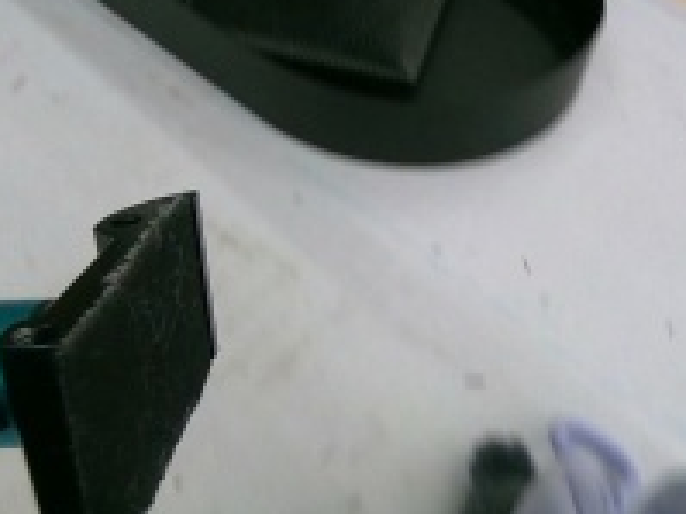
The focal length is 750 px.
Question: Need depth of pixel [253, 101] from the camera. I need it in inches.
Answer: 10.8 inches

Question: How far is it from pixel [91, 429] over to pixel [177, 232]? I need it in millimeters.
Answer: 33 millimeters

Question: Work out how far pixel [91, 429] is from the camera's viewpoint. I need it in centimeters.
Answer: 7.8 centimeters

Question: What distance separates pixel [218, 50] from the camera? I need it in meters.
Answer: 0.271 meters

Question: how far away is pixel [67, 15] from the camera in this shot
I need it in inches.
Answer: 12.3 inches

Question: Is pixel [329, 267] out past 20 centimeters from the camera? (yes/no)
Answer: yes

